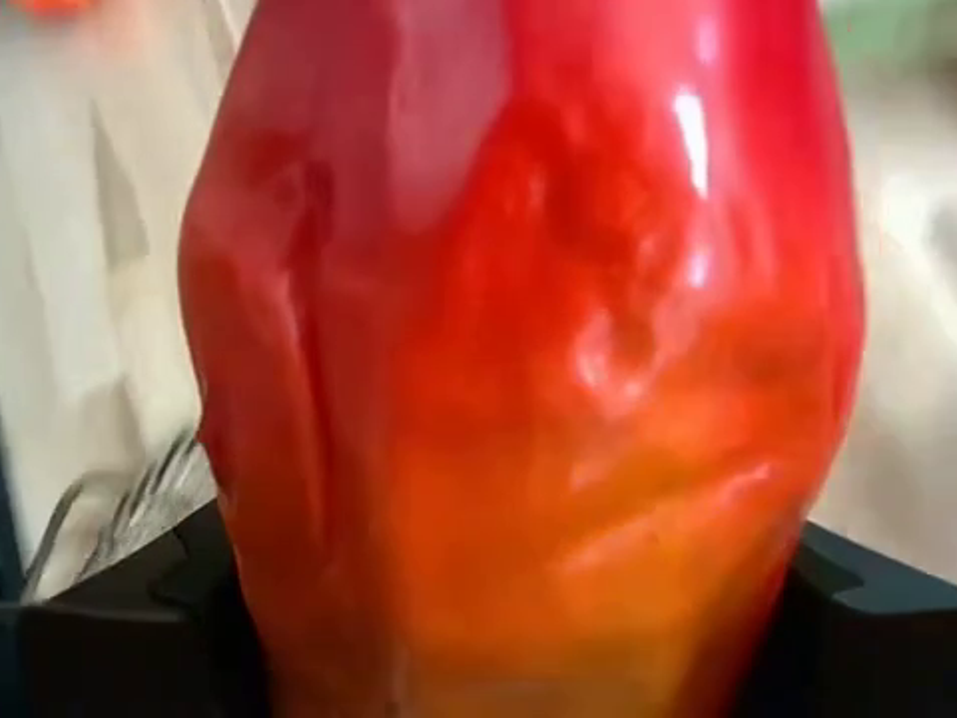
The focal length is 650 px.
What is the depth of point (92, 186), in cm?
41.7
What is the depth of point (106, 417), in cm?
38.9
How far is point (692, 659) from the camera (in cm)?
6.1
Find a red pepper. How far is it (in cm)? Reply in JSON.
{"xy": [523, 286], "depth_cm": 5.6}
